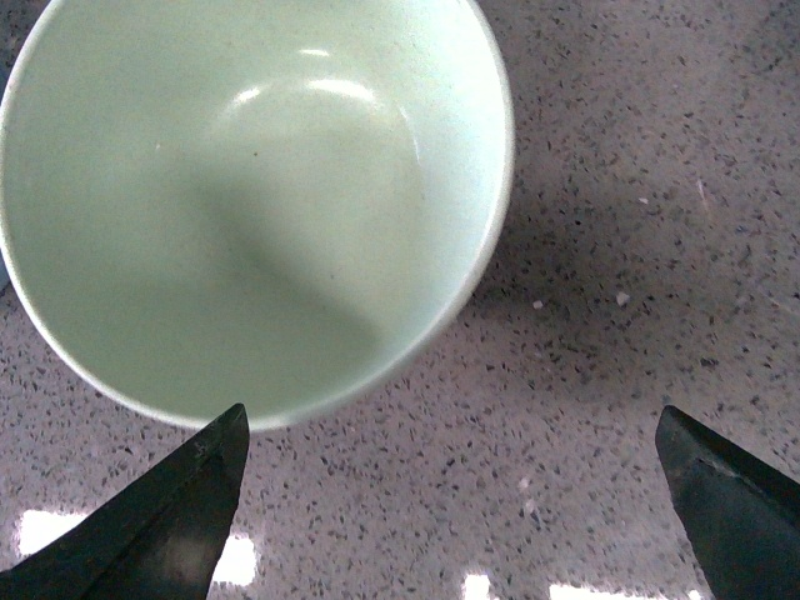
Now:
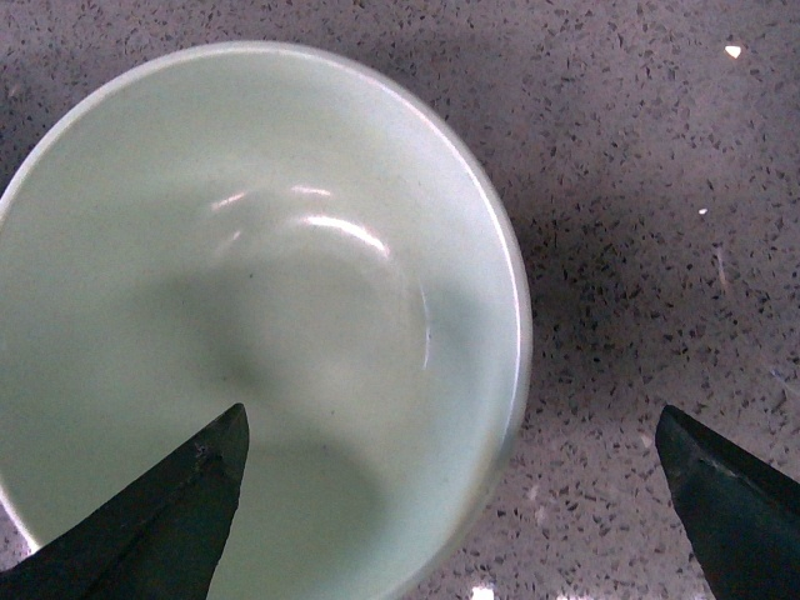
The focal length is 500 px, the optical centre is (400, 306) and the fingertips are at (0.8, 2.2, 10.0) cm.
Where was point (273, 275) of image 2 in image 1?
[277, 153]
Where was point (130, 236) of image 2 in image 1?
[141, 104]
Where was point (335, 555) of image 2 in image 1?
[330, 377]
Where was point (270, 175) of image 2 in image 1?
[278, 50]
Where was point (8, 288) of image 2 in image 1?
[31, 131]
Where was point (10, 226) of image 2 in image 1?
[33, 72]
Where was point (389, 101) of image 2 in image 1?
out of view
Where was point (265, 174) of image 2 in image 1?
[273, 49]
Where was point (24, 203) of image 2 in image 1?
[45, 49]
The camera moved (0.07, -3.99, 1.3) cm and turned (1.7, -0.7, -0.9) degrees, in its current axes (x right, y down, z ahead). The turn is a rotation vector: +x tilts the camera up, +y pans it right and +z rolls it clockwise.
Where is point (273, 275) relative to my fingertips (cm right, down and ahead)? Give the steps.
In image 1: (277, 153)
Lens distortion: small
Without the rotation = (277, 153) rotated by (-1.7, 0.7, 0.9) degrees = (287, 168)
Parallax in y = 168 − 275 = -107 px
Pixels from centre = 168 − 306 = -138 px
Depth = (focal length × move down − pixels from centre × move ahead) / parallax = (500 × (-3.99) − (-138) × 1.3) / (-107) = (-1995 − (-179.4)) / (-107) = -1815.6 / (-107) = 17.0 cm
Right of the camera = (x − centre x) × depth / focal length = (273 − 400) × 17.0 / 500 = -4.3 cm
Down from the camera = (y − centre y) × depth / focal length = (275 − 306) × 17.0 / 500 = -1.1 cm
Offset = (right, down, depth) − fingertips = (-4.3, -1.1, 17.0) − (0.8, 2.2, 10.0) = (-5.1, -3.3, 7.0) cm
Is that point where the fingertips would close? no
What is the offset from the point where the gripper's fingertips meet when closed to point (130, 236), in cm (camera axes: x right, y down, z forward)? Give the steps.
In image 1: (141, 104)
Lens distortion: small
Without the rotation = (141, 104) rotated by (-1.7, 0.7, 0.9) degrees = (155, 118)
Parallax in y = 118 − 236 = -118 px
Pixels from centre = 118 − 306 = -188 px
Depth = (focal length × move down − pixels from centre × move ahead) / parallax = (500 × (-3.99) − (-188) × 1.3) / (-118) = (-1995 − (-244.4)) / (-118) = -1750.6 / (-118) = 14.8 cm
Right of the camera = (x − centre x) × depth / focal length = (130 − 400) × 14.8 / 500 = -8.0 cm
Down from the camera = (y − centre y) × depth / focal length = (236 − 306) × 14.8 / 500 = -2.1 cm
Offset = (right, down, depth) − fingertips = (-8.0, -2.1, 14.8) − (0.8, 2.2, 10.0) = (-8.8, -4.3, 4.8) cm
Is that point where the fingertips would close? no
